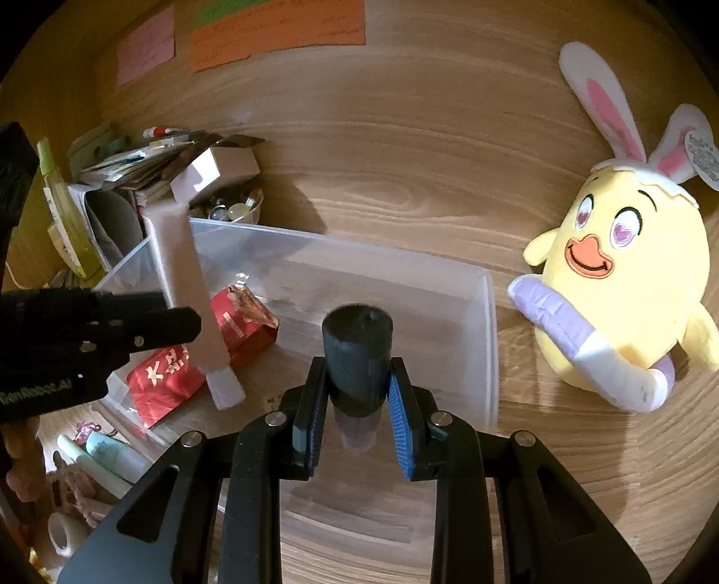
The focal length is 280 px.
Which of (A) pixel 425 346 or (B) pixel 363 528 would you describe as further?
(A) pixel 425 346

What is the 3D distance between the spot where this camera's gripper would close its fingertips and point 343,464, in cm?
6.5

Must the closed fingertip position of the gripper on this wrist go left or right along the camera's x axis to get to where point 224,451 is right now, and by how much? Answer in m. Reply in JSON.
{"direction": "left", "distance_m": 0.040}

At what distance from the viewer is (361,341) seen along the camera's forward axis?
0.094 metres

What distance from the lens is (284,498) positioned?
0.418ft

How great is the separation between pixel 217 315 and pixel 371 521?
6.82 inches

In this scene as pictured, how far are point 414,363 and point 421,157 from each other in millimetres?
181

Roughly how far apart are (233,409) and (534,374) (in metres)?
0.231

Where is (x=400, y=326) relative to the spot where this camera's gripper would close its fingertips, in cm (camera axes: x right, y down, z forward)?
(3.4, -1.5, 8.2)

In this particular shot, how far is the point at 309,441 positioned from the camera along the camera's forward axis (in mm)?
73

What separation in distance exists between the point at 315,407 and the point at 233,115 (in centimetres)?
30.8

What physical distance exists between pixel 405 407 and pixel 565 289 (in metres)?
0.144

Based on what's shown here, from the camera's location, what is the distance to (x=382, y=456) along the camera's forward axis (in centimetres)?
14.9

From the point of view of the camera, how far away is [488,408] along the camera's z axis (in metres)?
0.097

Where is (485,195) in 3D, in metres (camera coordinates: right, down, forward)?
(0.125, -0.098, 0.231)

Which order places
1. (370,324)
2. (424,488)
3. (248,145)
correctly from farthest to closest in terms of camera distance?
(248,145) > (424,488) > (370,324)

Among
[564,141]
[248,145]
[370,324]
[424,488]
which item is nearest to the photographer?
[370,324]

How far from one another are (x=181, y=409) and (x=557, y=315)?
0.257m

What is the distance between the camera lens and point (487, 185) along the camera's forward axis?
223 mm

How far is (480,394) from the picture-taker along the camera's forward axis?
107 millimetres

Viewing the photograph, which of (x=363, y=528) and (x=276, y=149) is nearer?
(x=363, y=528)

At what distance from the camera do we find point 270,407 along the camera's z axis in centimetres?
15.6

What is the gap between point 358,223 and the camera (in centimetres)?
29.4

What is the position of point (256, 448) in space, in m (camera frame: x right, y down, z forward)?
(-0.026, 0.040, 0.064)

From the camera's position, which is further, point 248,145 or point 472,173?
point 248,145

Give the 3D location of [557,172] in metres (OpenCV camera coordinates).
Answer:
(0.187, -0.116, 0.185)

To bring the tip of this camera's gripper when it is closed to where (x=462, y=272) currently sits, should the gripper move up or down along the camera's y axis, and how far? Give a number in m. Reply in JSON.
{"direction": "up", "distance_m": 0.052}
